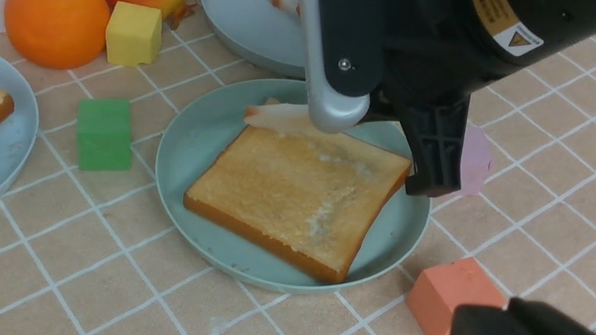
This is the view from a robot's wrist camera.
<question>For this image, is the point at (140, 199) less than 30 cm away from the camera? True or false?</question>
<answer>False.</answer>
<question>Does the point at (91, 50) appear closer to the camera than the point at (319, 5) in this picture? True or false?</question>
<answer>False.</answer>
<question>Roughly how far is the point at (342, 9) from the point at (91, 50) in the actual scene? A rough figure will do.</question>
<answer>29 cm.</answer>
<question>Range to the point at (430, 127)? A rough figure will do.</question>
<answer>36 cm.</answer>
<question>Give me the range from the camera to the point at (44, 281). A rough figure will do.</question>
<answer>41 cm.</answer>
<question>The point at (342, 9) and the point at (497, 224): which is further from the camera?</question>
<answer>The point at (497, 224).</answer>
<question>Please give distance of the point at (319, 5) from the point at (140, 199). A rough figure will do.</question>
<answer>22 cm.</answer>
